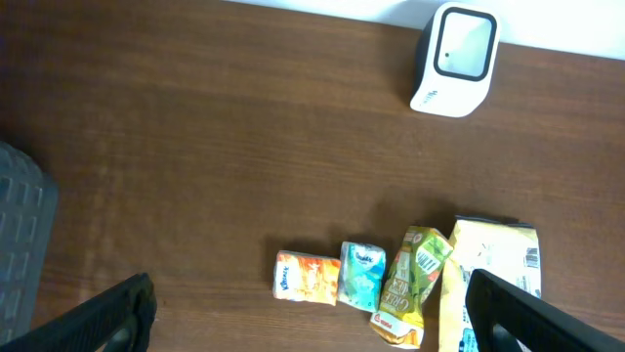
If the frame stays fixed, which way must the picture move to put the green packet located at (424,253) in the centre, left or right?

Left

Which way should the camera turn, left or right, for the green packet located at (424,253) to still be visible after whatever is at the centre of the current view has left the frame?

Right

